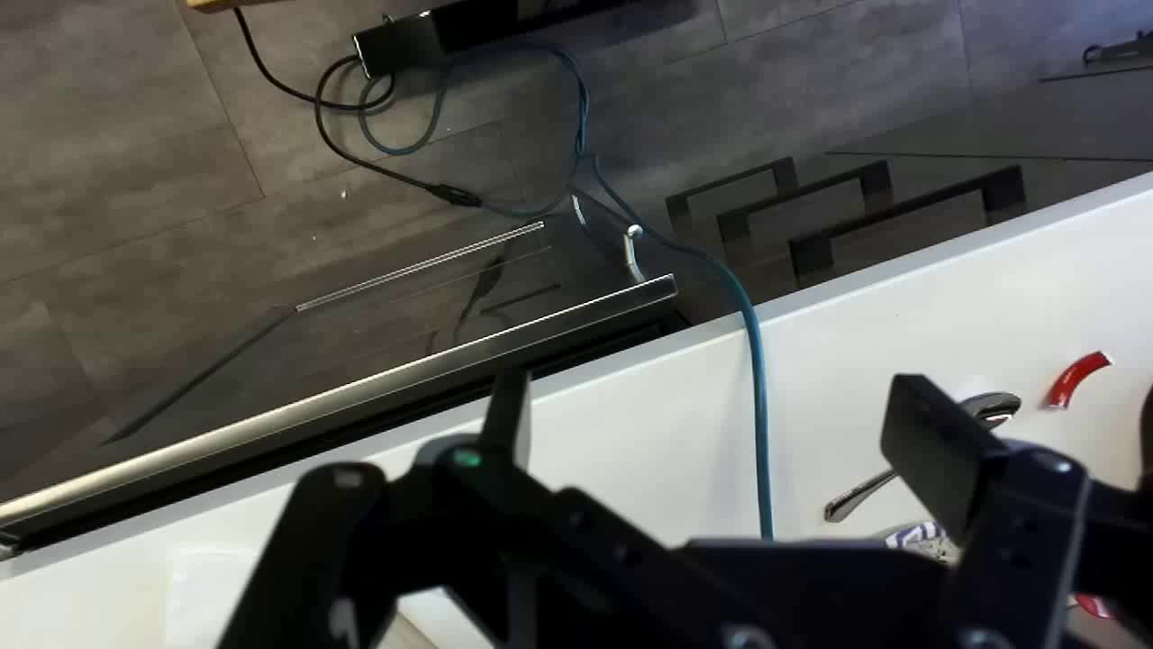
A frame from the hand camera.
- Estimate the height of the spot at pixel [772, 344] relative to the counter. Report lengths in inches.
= 0.0
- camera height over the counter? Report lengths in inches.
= 17.5
